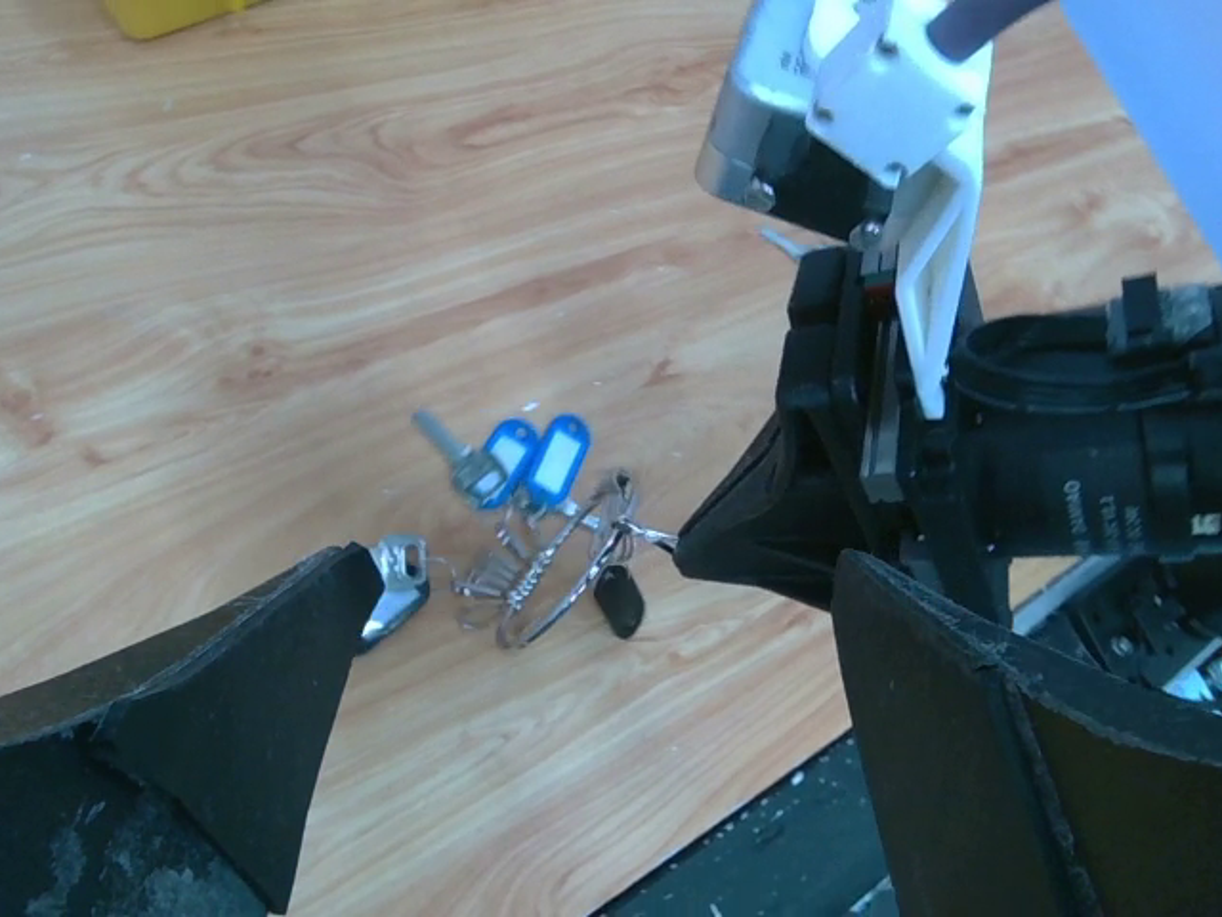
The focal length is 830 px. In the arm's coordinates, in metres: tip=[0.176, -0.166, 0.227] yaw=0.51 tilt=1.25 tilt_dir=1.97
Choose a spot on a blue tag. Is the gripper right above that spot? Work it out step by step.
Blue tag: pixel (566, 440)
Going straight down, the gripper lands at: (426, 674)
Gap right in the image ≈ 0.055 m
Gap up in the image ≈ 0.109 m
Image right, in the arm's axes = (cos(yaw), sin(yaw)) = (cos(0.51), sin(0.51)) = (0.873, 0.488)
Image up, in the arm's axes = (-sin(yaw), cos(yaw)) = (-0.488, 0.873)
Move = gap right · image right + gap up · image up = 0.055 · (0.873, 0.488) + 0.109 · (-0.488, 0.873) = (-0.005, 0.122) m
Goal = tip + move = (0.176, -0.166) + (-0.005, 0.122) = (0.171, -0.044) m
Length of the move = √((-0.005)² + 0.122²) = 0.122 m
Lined up (within 0.02 m)? 0.122 ≥ 0.02, so no
